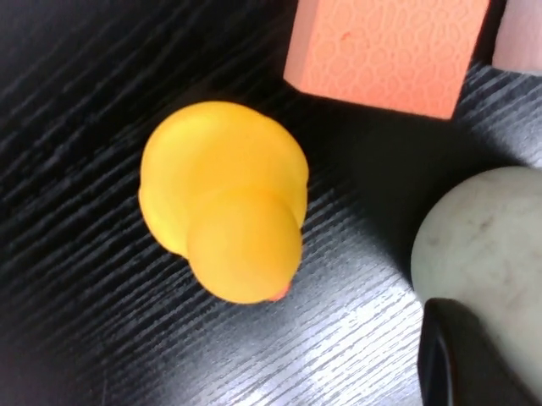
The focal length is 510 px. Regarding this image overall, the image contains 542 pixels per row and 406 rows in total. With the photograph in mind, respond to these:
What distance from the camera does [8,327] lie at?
0.15 meters

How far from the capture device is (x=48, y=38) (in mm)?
131

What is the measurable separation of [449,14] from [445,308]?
0.197 feet

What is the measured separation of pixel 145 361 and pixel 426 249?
0.09m

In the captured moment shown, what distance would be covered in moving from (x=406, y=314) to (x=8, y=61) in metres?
0.14

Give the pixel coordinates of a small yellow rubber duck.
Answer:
(225,198)

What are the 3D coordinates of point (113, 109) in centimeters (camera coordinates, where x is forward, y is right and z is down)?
(13.5, -4.2, -2.6)

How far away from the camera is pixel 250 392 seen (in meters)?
0.17

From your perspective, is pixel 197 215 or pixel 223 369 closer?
pixel 197 215

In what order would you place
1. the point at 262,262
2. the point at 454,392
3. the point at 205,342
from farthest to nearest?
the point at 205,342, the point at 262,262, the point at 454,392

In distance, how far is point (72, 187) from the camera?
0.14 m

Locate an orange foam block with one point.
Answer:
(384, 52)

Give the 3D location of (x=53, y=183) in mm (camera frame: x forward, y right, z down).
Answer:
(140, -59, -7)

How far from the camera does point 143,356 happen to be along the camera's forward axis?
0.16 m

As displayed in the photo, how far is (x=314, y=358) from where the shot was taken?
6.60 inches

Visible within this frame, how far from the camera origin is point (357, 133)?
0.479 ft

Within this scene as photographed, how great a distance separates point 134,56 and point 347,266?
0.282 ft

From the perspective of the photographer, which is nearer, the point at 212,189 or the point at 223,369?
the point at 212,189

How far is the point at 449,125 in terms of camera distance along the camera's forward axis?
14.9cm
